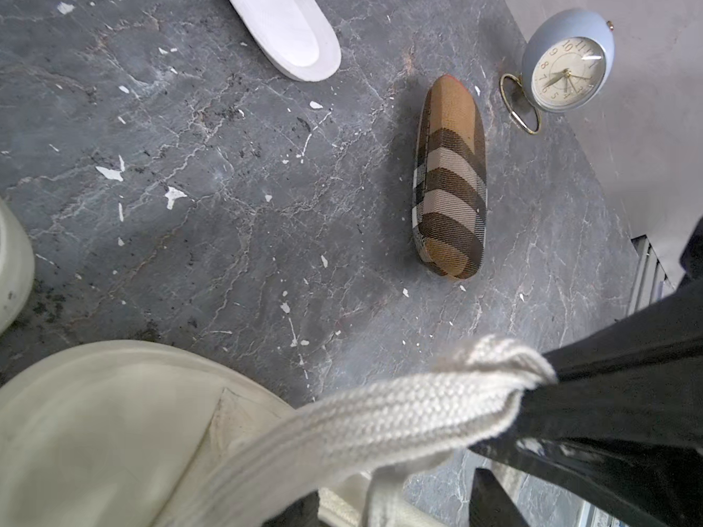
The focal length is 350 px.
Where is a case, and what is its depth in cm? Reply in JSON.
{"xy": [449, 175], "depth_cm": 24.2}
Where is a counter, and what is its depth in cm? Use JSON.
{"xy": [218, 241], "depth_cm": 17.7}
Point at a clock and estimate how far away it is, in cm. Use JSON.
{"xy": [567, 65], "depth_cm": 36.0}
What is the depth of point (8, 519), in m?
0.11
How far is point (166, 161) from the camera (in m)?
0.17
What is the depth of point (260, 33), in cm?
20.9
